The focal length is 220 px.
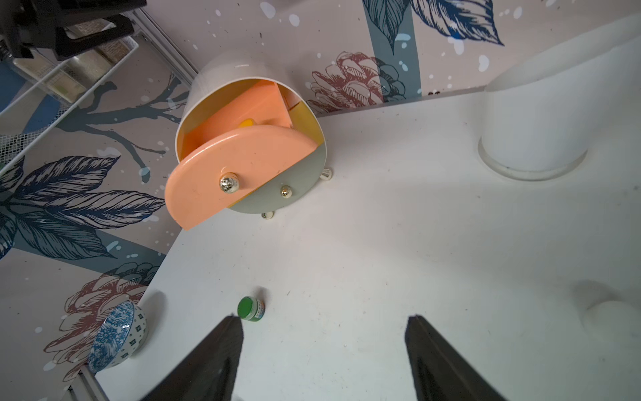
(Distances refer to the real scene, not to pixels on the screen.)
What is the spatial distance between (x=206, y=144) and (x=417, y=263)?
1.011 ft

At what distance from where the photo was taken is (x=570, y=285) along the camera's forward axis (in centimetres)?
24.5

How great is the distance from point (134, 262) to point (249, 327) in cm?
44.6

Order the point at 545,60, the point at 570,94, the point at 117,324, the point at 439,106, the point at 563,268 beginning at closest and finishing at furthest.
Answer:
the point at 570,94, the point at 563,268, the point at 545,60, the point at 439,106, the point at 117,324

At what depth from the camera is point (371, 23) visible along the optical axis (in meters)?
0.45

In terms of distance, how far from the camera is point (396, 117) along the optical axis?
0.49 m

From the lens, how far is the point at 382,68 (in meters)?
0.51

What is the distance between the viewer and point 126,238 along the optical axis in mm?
597

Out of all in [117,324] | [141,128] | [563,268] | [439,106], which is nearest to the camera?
[563,268]

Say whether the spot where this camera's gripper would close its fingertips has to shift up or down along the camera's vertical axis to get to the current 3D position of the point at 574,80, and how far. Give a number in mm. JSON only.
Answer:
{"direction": "up", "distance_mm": 144}

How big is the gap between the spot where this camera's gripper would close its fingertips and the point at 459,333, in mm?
255

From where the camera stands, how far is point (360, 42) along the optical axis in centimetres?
48.6

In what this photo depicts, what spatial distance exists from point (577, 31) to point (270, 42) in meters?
0.58

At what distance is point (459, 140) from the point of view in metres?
0.39

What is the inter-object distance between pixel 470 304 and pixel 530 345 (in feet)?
0.19

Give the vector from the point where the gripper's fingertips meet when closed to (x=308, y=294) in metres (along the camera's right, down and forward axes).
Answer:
(-0.021, 0.099, 0.279)

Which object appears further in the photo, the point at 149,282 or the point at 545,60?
the point at 149,282

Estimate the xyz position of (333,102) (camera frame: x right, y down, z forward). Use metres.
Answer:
(0.032, -0.247, 0.619)

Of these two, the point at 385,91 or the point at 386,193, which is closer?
the point at 386,193

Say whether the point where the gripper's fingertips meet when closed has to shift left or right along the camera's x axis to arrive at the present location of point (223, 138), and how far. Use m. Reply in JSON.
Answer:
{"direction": "left", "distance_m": 0.104}

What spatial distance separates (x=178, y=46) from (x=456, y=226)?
0.82 meters

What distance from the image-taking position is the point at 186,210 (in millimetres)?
287

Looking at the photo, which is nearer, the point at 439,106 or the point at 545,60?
the point at 545,60

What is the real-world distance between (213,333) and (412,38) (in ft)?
1.80

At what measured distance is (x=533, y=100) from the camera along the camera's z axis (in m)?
0.22

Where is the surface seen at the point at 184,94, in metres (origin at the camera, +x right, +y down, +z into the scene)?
(-0.426, -0.302, 0.698)

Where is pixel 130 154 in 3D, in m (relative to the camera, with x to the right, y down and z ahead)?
(-0.507, -0.108, 0.595)
